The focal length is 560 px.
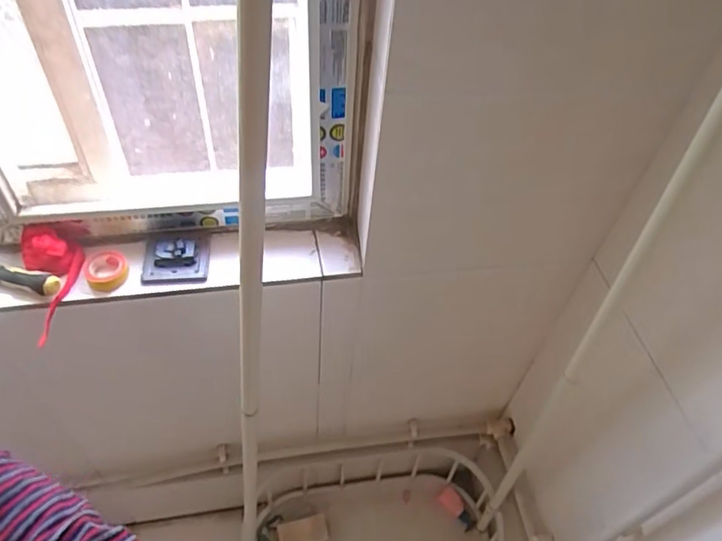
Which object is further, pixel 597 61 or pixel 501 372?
pixel 501 372

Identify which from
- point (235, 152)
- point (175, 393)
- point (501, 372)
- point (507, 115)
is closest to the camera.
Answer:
point (507, 115)

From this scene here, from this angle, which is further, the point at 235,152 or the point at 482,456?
the point at 482,456

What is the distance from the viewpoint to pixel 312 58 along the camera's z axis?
0.639m

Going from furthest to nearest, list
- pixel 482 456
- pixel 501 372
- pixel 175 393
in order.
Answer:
pixel 482 456, pixel 501 372, pixel 175 393

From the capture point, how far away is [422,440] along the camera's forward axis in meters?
1.239

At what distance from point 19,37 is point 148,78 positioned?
0.601 ft

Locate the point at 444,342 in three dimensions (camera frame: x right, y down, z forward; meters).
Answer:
(0.149, 0.129, 1.010)

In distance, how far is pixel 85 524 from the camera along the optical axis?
1.137 ft

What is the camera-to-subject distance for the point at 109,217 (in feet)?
2.519

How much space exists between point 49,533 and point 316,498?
115.6 centimetres

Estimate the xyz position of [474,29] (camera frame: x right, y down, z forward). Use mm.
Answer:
(99, -210, 490)

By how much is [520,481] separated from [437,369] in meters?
0.329

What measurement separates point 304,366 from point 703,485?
1.938ft

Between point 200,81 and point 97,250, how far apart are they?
0.295 metres

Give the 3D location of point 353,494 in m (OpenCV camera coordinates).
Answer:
(-0.019, 0.563, 1.424)

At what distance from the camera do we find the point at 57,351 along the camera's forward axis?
0.776 metres

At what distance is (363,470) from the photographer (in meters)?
1.442

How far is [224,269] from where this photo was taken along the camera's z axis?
82.8 centimetres

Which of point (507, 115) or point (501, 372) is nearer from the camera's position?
point (507, 115)

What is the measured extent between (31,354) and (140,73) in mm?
417

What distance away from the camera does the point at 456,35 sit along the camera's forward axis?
500 millimetres

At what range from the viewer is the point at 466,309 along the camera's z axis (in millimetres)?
936
